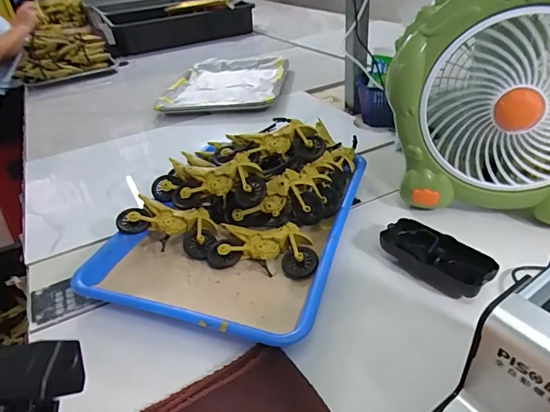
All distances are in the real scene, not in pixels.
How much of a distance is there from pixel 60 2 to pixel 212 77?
105.9 cm

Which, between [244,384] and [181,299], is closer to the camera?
[244,384]

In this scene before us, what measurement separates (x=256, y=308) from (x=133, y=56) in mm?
1059

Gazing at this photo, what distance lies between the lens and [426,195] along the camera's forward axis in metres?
0.479

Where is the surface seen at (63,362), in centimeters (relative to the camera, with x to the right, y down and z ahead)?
(-11.6, 8.6, 22.3)

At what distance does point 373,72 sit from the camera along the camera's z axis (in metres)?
0.748

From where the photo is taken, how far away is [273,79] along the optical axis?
94.3 centimetres

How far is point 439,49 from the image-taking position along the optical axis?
0.416 meters

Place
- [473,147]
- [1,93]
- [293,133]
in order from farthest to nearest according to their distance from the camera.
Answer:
[1,93]
[293,133]
[473,147]

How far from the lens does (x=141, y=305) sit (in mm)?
375

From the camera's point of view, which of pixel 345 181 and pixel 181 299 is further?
pixel 345 181

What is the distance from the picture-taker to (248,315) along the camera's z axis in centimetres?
38.8

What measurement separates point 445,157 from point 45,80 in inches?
39.31

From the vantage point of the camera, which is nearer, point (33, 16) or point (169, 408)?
point (169, 408)

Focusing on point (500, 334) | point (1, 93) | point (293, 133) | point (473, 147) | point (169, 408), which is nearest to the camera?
point (500, 334)

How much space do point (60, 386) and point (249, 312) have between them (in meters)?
0.195

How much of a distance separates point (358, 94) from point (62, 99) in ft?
2.346

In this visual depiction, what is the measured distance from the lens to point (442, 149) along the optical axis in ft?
1.511

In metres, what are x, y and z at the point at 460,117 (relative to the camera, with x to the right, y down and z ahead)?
(0.200, -0.095, 0.440)

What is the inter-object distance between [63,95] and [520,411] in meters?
1.115

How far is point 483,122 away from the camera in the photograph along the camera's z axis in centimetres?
43.9

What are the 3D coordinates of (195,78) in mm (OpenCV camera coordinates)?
(-192, -309, 989)

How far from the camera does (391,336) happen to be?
362 mm
